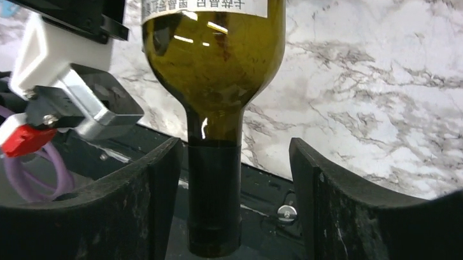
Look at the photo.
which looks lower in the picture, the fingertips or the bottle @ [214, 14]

the fingertips

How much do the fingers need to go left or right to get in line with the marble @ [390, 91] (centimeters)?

21.0 centimeters to the right

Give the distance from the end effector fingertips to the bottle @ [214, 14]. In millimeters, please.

69 millimeters

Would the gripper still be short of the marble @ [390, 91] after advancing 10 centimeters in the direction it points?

yes

